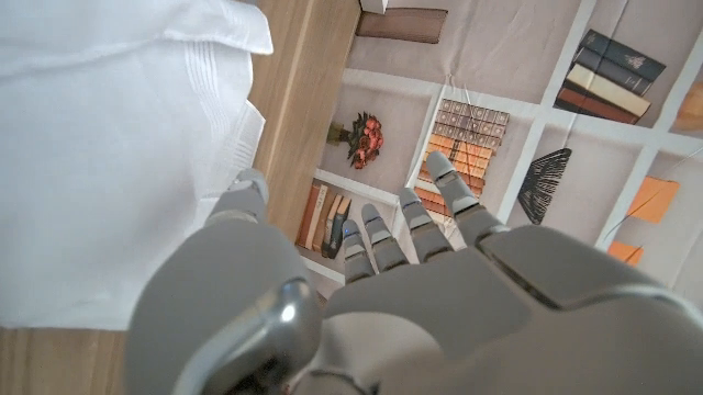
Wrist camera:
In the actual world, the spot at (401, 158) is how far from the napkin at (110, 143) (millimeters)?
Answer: 381 mm
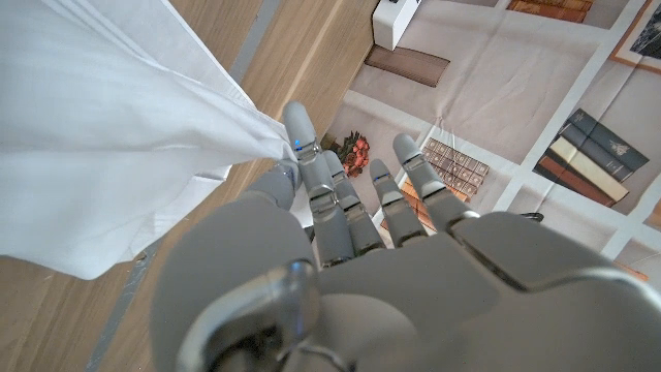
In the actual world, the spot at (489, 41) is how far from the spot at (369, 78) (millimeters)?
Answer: 206 mm
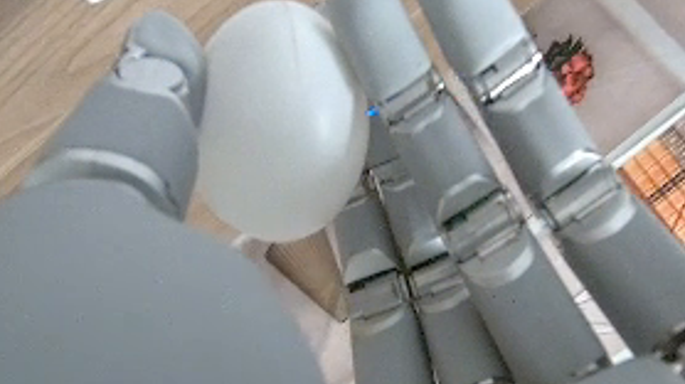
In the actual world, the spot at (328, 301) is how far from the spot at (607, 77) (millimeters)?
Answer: 374 mm
